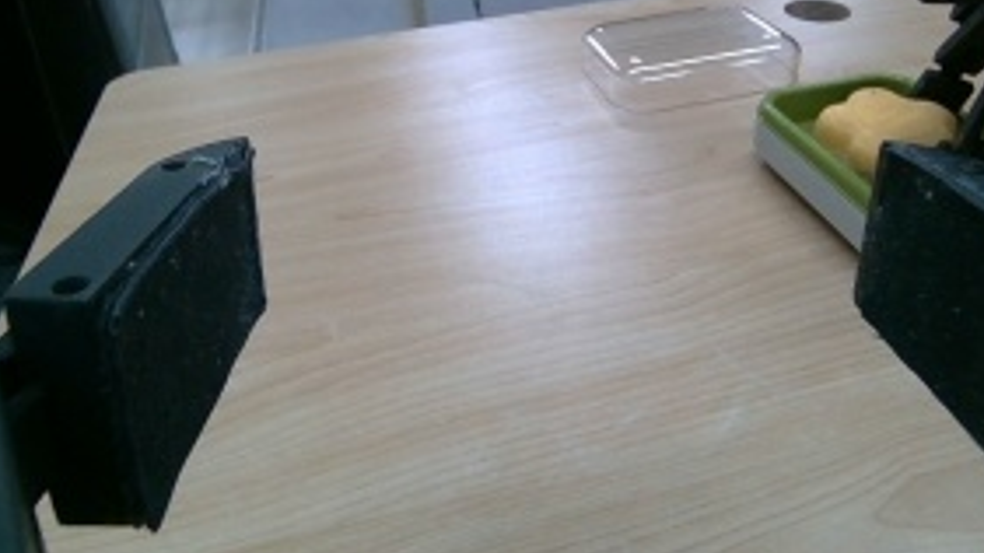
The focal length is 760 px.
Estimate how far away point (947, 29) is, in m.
0.556
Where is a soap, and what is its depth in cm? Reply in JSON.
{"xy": [877, 120], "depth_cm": 36.3}
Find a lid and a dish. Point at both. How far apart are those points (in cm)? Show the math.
Lid: pixel (688, 54), depth ≈ 50.5 cm
Dish: pixel (793, 134), depth ≈ 37.5 cm
Offset in the image plane ≈ 6.2 cm
Depth offset = 50.5 - 37.5 = 13.0 cm
Straight-line distance = sqrt(offset in the image plane^2 + depth offset^2) = sqrt(6.2^2 + 13.0^2) = 14.4 cm
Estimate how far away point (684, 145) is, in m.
0.442
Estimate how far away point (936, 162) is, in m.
0.093
